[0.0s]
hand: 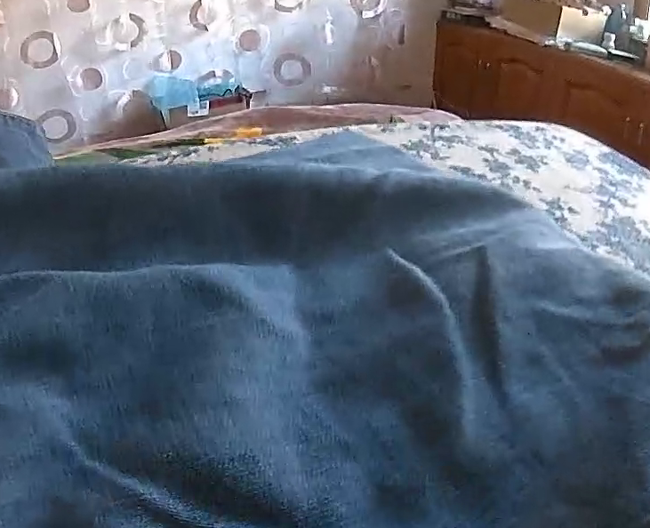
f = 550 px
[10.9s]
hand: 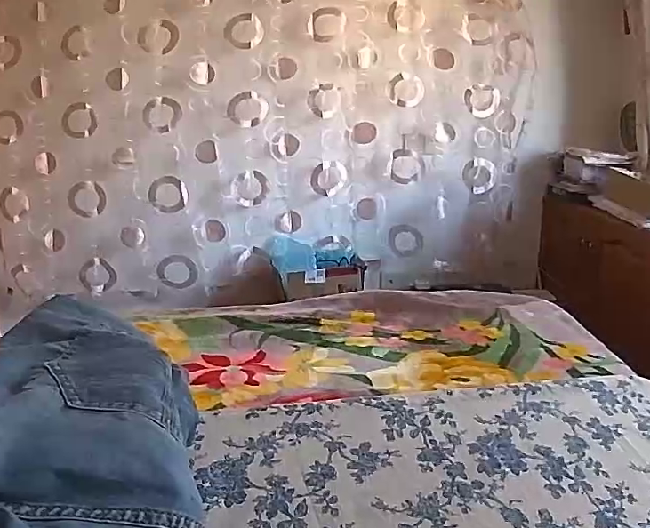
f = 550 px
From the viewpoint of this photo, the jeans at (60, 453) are 24.8 centimetres away.
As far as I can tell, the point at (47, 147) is 188.6 centimetres from the camera.
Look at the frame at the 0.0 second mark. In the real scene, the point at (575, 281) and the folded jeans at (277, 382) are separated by 10.4 centimetres, point to point.
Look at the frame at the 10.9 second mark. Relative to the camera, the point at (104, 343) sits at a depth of 32.2 centimetres.
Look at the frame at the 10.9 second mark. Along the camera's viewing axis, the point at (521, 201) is 221.2 centimetres out.
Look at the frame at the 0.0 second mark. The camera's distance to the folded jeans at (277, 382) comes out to 14.0 centimetres.
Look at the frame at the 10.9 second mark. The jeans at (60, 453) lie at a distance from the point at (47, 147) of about 195.9 centimetres.
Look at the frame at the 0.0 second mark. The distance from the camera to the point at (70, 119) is 182.6 centimetres.
